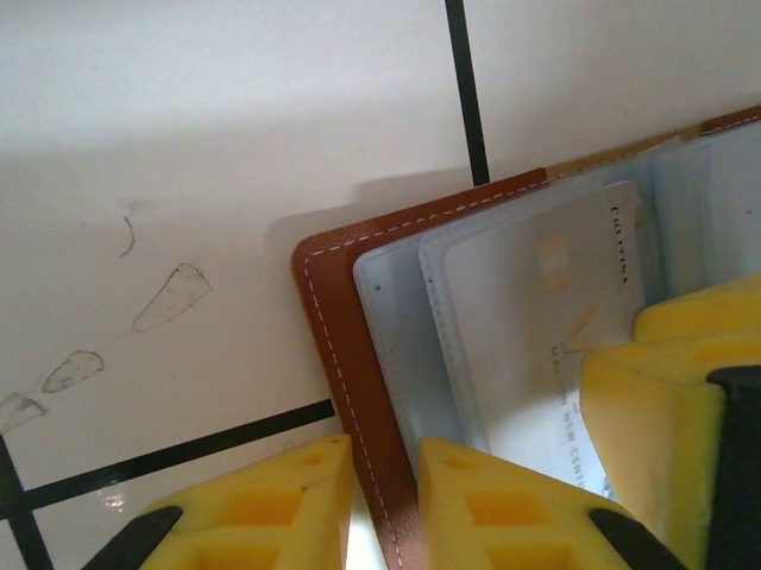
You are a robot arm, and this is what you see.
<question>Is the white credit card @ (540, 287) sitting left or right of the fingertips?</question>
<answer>Right</answer>
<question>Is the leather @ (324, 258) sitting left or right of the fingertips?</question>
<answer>Left</answer>
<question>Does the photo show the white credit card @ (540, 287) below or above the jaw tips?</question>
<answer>Above</answer>
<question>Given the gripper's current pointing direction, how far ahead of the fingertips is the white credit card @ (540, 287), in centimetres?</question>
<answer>About 1.2 centimetres</answer>
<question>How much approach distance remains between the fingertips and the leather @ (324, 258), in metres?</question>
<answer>About 0.014 metres</answer>
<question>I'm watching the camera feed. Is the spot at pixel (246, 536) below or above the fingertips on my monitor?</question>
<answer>Below</answer>
